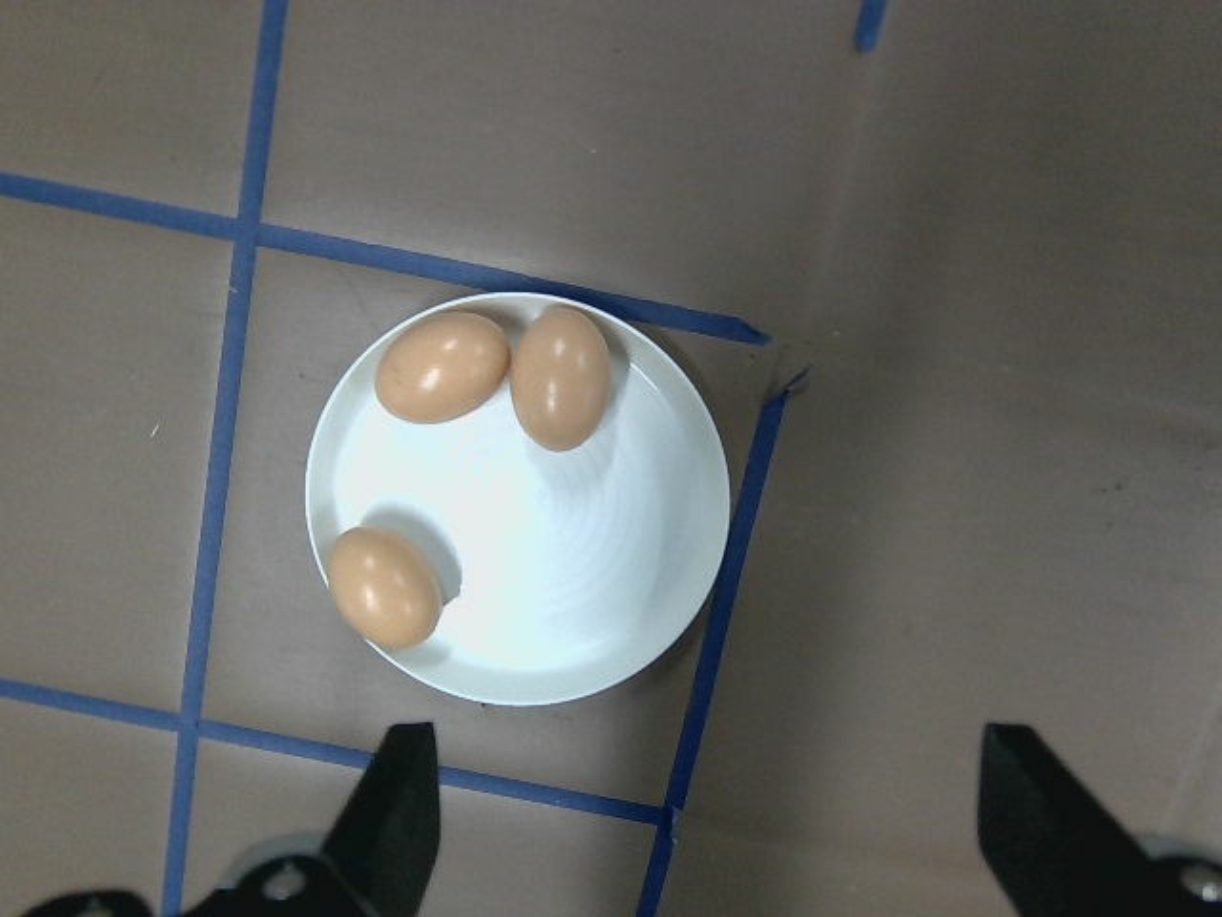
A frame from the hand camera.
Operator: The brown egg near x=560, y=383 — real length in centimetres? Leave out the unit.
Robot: 6.0
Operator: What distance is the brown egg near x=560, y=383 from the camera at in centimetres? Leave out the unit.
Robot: 35.5
